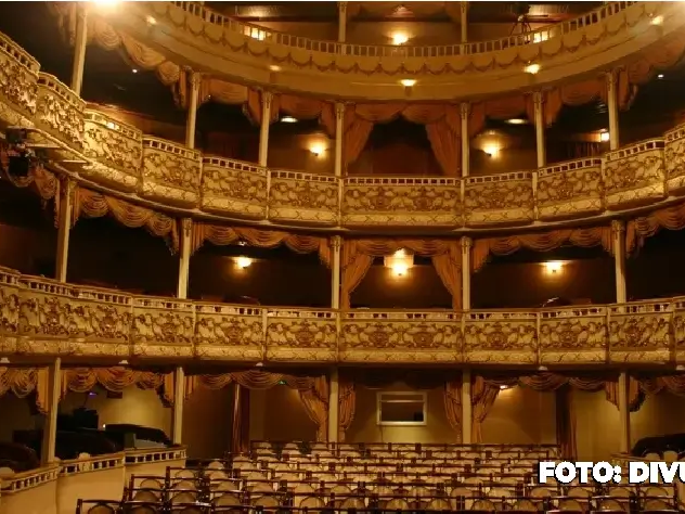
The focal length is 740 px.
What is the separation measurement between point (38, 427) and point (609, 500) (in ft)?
49.8

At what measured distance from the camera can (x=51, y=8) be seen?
16.2 metres

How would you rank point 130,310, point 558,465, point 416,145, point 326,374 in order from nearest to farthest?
point 558,465 < point 130,310 < point 326,374 < point 416,145

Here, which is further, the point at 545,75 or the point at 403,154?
the point at 403,154

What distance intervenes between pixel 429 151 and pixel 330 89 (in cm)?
447

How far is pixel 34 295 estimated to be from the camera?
14181 mm

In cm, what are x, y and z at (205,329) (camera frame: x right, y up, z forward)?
(-357, -188, 1937)

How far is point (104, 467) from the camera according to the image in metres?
16.5

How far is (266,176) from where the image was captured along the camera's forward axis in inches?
833

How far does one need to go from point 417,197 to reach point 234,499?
1242cm

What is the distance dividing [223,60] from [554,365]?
12606 mm

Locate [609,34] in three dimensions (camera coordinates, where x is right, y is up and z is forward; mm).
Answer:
(7258, 6052, 19655)

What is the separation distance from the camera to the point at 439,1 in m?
24.2

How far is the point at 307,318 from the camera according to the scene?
2063cm

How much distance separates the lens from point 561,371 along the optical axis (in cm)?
1985

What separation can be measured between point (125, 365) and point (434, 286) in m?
10.7

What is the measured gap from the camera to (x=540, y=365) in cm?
1979

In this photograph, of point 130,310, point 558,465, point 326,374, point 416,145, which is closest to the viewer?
point 558,465

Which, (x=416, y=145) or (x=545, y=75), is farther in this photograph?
(x=416, y=145)

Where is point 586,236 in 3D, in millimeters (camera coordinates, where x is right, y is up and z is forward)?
(6812, 560, 20192)

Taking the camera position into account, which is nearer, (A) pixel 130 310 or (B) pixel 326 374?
(A) pixel 130 310

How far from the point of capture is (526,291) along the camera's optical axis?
2400cm

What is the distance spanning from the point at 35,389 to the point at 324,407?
331 inches
